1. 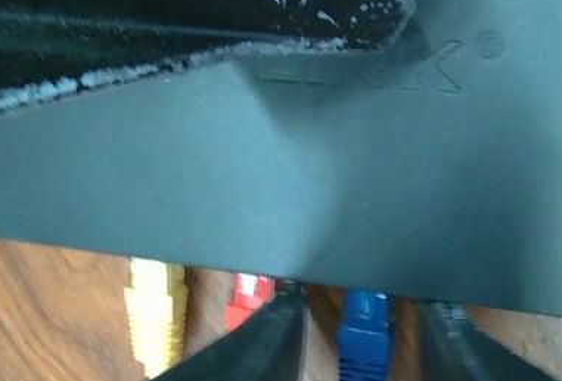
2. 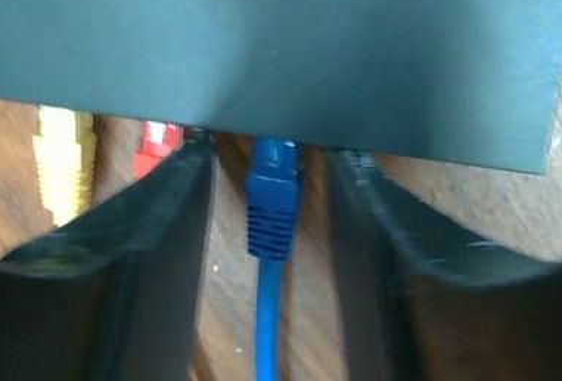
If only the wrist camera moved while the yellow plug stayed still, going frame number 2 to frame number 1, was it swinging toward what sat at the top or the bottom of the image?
The top

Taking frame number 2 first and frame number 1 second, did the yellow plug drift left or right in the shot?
Right

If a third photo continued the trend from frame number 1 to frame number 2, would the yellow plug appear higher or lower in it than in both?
Higher

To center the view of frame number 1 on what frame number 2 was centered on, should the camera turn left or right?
Right

